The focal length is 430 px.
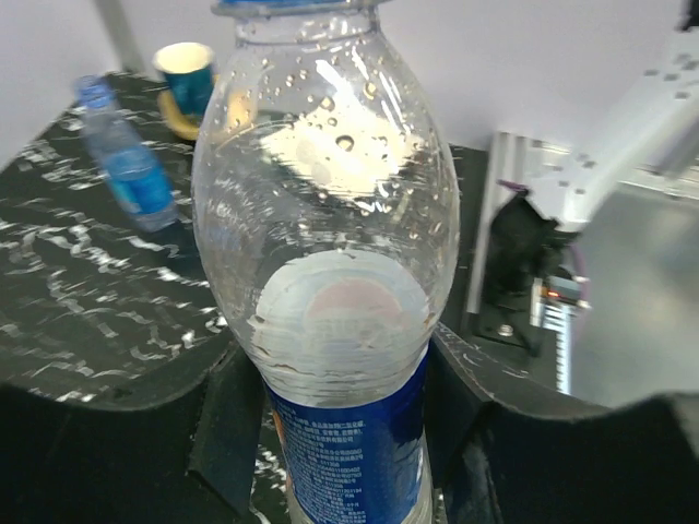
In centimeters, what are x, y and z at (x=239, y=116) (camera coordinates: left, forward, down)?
(2.0, 7.5, -2.7)

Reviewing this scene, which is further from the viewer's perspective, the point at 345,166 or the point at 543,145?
the point at 543,145

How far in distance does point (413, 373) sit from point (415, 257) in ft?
0.105

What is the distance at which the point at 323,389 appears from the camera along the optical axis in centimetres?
9.3

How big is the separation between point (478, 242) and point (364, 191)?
0.580m

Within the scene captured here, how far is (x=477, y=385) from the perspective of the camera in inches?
3.28

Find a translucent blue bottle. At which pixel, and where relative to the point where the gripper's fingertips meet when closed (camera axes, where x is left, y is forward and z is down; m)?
[129, 164], offset (0.262, 0.355, -0.141)

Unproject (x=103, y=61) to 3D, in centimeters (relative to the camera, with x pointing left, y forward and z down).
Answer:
(47.5, 80.7, -39.2)

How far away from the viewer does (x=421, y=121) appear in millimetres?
81

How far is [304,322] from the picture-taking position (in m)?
0.084

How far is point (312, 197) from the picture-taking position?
0.250 feet

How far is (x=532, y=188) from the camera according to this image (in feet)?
1.518

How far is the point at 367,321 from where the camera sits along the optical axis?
0.085 m

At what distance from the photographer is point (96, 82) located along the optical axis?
442 mm

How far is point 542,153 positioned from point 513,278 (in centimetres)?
31.8

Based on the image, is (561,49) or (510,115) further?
(510,115)

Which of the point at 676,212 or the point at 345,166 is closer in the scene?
the point at 345,166

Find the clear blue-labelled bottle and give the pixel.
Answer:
[328, 218]

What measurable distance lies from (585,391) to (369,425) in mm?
506
